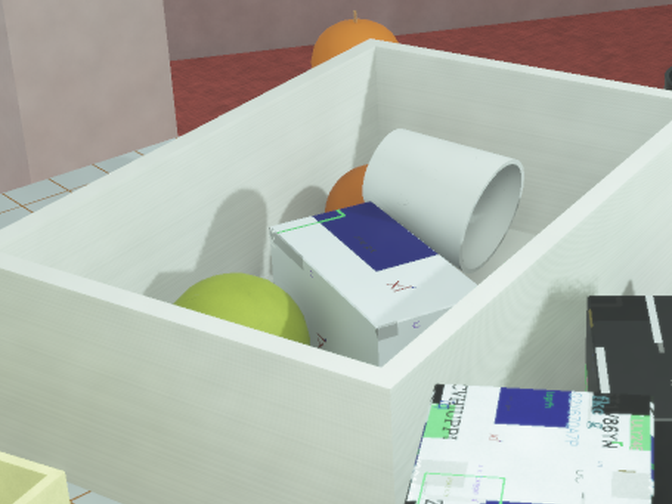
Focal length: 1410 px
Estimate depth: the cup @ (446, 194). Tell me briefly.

Somewhere near 31.6 inches.

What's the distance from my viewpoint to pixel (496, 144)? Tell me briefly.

Pixel (496, 144) sits about 37.7 inches away.

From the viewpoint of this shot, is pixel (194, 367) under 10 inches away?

Nope

